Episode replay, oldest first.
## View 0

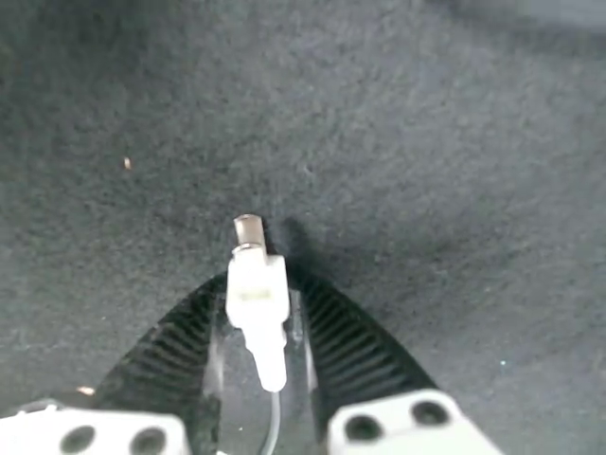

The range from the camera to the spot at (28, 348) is 16.5 cm.
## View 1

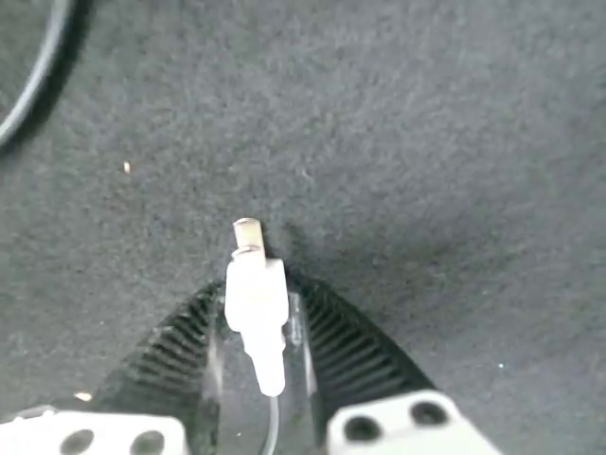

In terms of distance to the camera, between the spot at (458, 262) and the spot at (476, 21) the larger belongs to the spot at (458, 262).
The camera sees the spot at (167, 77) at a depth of 11.0 cm.
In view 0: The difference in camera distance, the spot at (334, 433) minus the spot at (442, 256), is -6.2 cm.
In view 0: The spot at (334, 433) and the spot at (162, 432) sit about 3.0 cm from each other.
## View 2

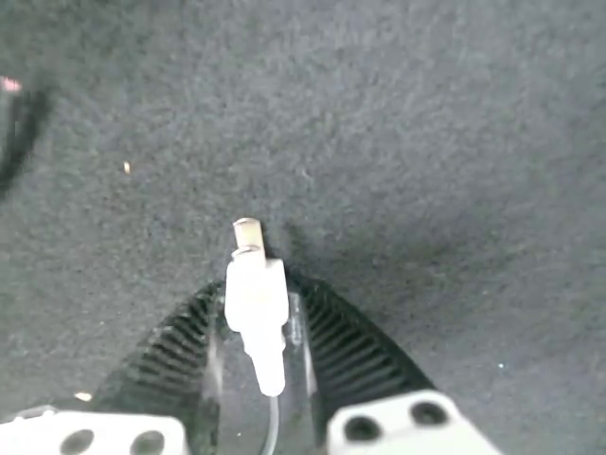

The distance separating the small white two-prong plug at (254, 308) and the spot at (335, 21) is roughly 7.5 cm.
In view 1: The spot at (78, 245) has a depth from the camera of 13.9 cm.
